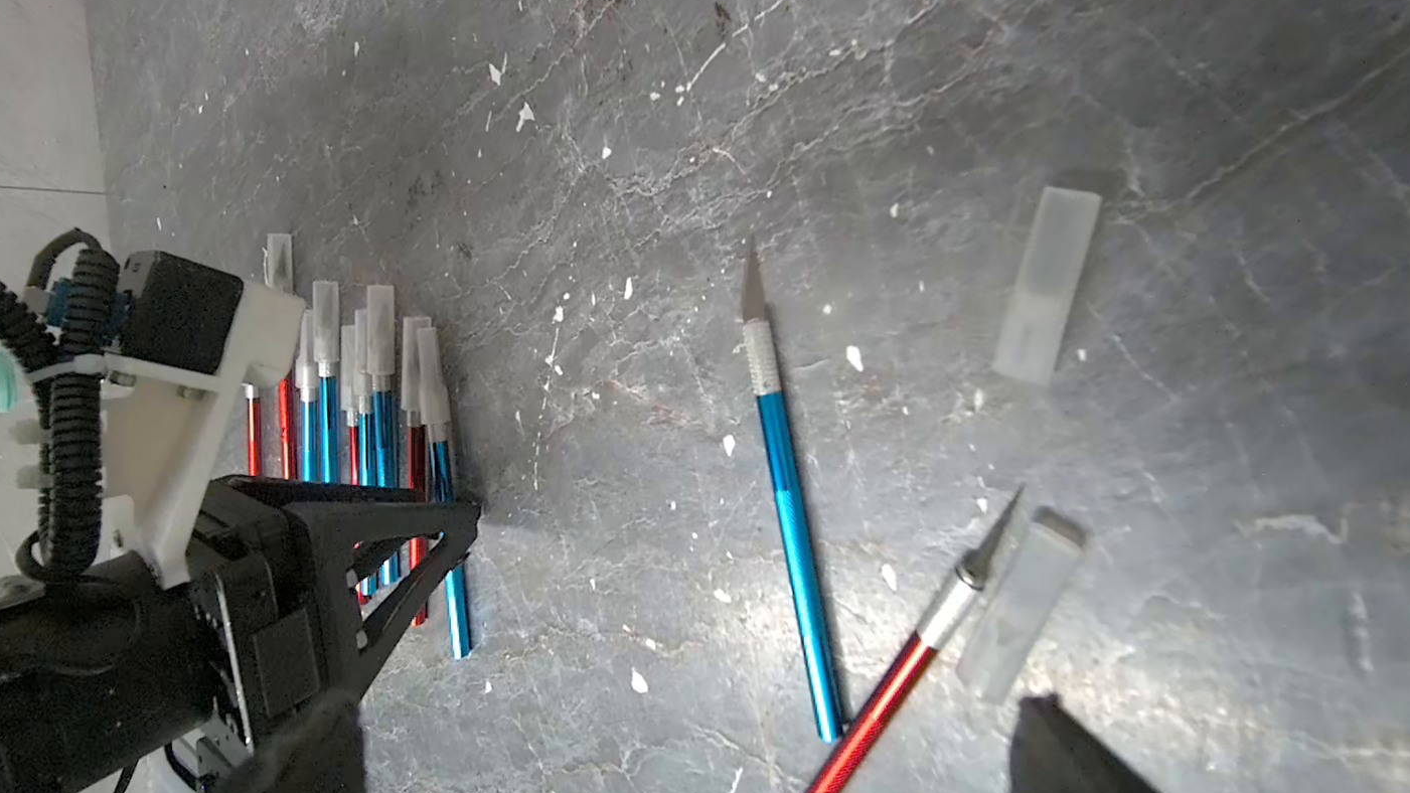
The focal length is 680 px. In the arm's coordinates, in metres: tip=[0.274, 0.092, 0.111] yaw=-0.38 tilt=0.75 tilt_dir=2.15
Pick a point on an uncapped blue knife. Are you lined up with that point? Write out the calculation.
Uncapped blue knife: at (794, 530)
Where the gripper would land if lowered straight down: (938, 526)
Gap right in the image ≈ -0.039 m
Gap up in the image ≈ -0.007 m
Image right, in the arm's axes = (cos(yaw), sin(yaw)) = (cos(-0.38), sin(-0.38)) = (0.929, -0.371)
Image up, in the arm's axes = (-sin(yaw), cos(yaw)) = (0.371, 0.929)
Move = gap right × image right + gap up × image up = -0.039 × (0.929, -0.371) + (-0.007) × (0.371, 0.929) = (-0.039, 0.008) m
Goal = tip + move = (0.274, 0.092) + (-0.039, 0.008) = (0.235, 0.100) m
Length of the move = √((-0.039)² + 0.008²) = 0.040 m
Lined up (within 0.02 m)? 0.040 ≥ 0.02, so no
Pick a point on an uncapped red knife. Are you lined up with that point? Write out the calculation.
Uncapped red knife: at (863, 740)
Where the gripper would land if lowered straight down: (938, 526)
Gap right in the image ≈ -0.018 m
Gap up in the image ≈ -0.060 m
Image right, in the arm's axes = (cos(yaw), sin(yaw)) = (cos(-0.38), sin(-0.38)) = (0.929, -0.371)
Image up, in the arm's axes = (-sin(yaw), cos(yaw)) = (0.371, 0.929)
Move = gap right × image right + gap up × image up = -0.018 × (0.929, -0.371) + (-0.060) × (0.371, 0.929) = (-0.039, -0.049) m
Goal = tip + move = (0.274, 0.092) + (-0.039, -0.049) = (0.235, 0.043) m
Length of the move = √((-0.039)² + (-0.049)²) = 0.063 m
Lined up (within 0.02 m)? 0.063 ≥ 0.02, so no
